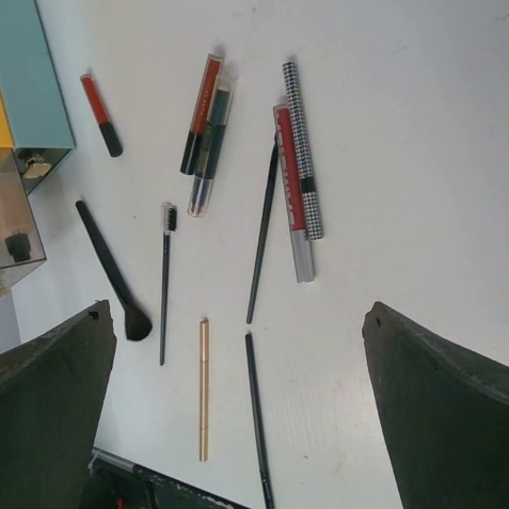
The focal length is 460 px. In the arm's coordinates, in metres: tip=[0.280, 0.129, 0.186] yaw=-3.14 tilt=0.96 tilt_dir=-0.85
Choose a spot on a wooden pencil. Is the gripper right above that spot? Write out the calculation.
Wooden pencil: pixel (204, 390)
Where the gripper would land: (444, 235)
Error right in the picture ~ -0.214 m
Error up in the picture ~ -0.181 m
Picture right, in the arm's axes = (cos(yaw), sin(yaw)) = (cos(-3.14), sin(-3.14)) = (-1.000, -0.002)
Picture up, in the arm's axes = (-sin(yaw), cos(yaw)) = (0.002, -1.000)
Move = error right * picture right + error up * picture up = -0.214 * (-1.000, -0.002) + (-0.181) * (0.002, -1.000) = (0.214, 0.181) m
Goal = tip + move = (0.280, 0.129) + (0.214, 0.181) = (0.494, 0.310) m
Length of the move = sqrt(0.214**2 + 0.181**2) = 0.280 m
Lined up (within 0.02 m)? 0.280 >= 0.02, so no
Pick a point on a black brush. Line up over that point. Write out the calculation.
Black brush: pixel (112, 277)
Where the gripper would land: (444, 235)
Error right in the picture ~ -0.361 m
Error up in the picture ~ -0.092 m
Picture right, in the arm's axes = (cos(yaw), sin(yaw)) = (cos(-3.14), sin(-3.14)) = (-1.000, -0.002)
Picture up, in the arm's axes = (-sin(yaw), cos(yaw)) = (0.002, -1.000)
Move = error right * picture right + error up * picture up = -0.361 * (-1.000, -0.002) + (-0.092) * (0.002, -1.000) = (0.361, 0.093) m
Goal = tip + move = (0.280, 0.129) + (0.361, 0.093) = (0.641, 0.222) m
Length of the move = sqrt(0.361**2 + 0.093**2) = 0.373 m
Lined up already (within 0.02 m)? 0.373 >= 0.02, so no
